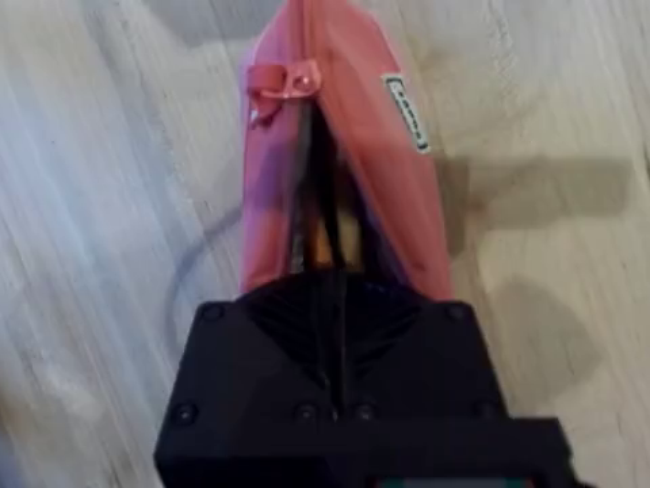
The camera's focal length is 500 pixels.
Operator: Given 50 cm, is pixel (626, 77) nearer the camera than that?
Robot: yes
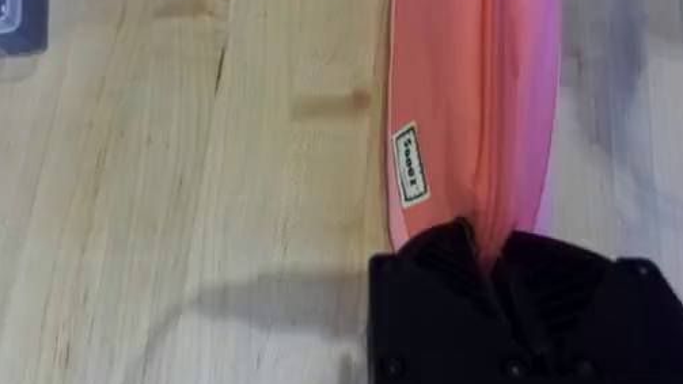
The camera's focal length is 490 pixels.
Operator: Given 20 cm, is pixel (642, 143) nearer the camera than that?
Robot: no
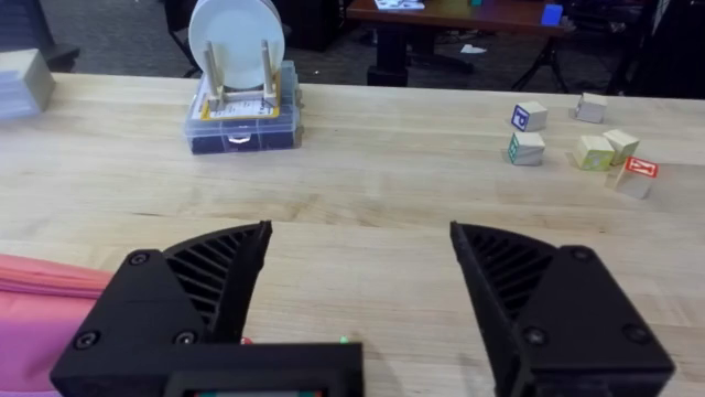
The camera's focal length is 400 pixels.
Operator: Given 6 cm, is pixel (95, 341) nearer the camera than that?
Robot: no
